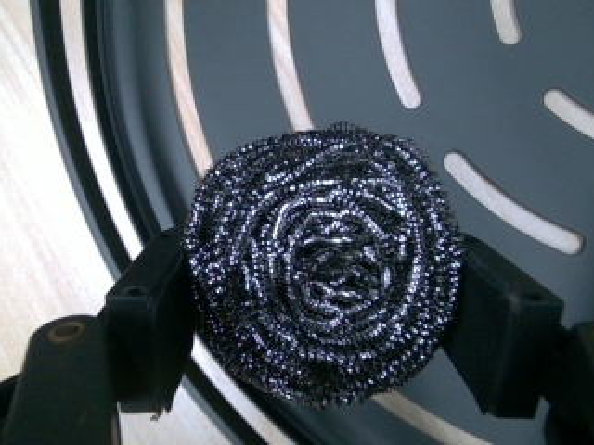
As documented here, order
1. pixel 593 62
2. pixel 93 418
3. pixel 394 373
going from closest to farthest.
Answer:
1. pixel 93 418
2. pixel 394 373
3. pixel 593 62

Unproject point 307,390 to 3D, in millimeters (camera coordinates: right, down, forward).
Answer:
(2, 28, 67)

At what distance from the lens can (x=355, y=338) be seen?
66 millimetres

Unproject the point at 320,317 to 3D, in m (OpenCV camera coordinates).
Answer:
(0.004, 0.015, 0.065)

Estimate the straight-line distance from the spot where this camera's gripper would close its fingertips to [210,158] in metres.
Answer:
0.063

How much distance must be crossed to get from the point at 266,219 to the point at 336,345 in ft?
0.077

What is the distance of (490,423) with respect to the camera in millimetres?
151

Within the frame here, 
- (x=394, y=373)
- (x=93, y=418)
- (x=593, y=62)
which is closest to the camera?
(x=93, y=418)

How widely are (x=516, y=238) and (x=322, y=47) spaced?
10.0cm

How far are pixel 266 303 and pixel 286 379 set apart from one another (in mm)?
13

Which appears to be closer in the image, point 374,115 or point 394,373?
point 394,373

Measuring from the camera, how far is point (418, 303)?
0.067 metres

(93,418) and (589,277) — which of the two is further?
(589,277)

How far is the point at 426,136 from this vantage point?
0.493 ft

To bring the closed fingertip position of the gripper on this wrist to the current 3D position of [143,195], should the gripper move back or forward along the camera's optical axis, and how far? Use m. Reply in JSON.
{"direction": "forward", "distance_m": 0.041}

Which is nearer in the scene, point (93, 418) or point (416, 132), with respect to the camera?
point (93, 418)

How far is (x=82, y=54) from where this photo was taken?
155mm

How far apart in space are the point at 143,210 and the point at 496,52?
14.3 cm

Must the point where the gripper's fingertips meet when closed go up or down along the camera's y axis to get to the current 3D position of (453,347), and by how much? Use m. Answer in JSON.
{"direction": "down", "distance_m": 0.018}

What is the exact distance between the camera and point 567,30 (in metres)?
0.147

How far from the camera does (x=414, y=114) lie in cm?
15.0

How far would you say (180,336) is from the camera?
0.251ft

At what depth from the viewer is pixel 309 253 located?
6.6cm

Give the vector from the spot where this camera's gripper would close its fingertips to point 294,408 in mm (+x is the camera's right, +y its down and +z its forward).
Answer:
(-3, 65, 41)

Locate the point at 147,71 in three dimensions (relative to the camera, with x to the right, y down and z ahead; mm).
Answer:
(-58, -59, 153)

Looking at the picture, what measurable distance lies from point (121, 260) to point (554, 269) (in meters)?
0.161
